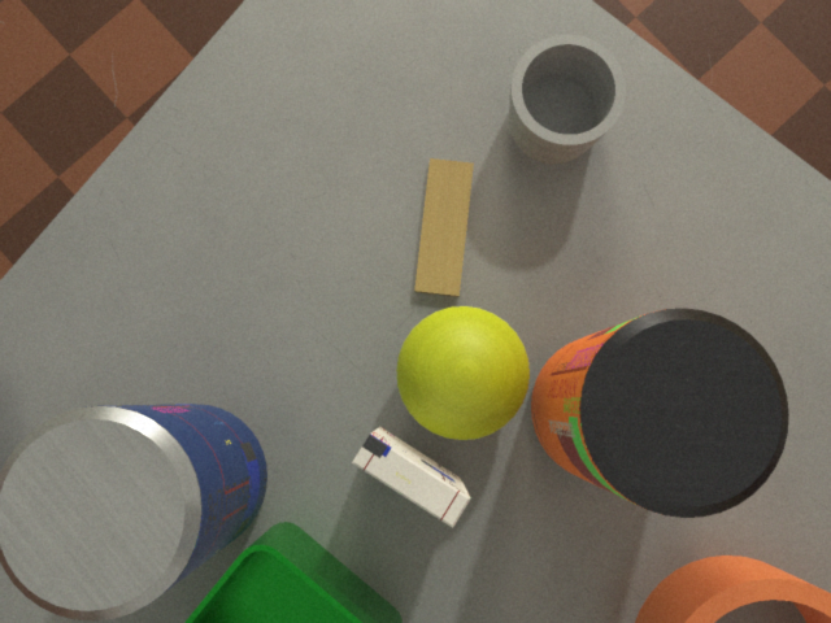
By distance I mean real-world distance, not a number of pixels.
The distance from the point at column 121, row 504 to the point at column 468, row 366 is 13.6cm.
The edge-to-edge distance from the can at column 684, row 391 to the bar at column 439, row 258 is 5.0cm.
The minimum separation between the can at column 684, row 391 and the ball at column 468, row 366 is 0.6cm.
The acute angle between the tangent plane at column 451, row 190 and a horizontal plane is 0°.
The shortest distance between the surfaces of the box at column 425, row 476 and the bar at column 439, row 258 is 6.4cm.
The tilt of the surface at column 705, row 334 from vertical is 90°.
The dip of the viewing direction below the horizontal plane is 84°.
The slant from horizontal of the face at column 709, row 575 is 90°.
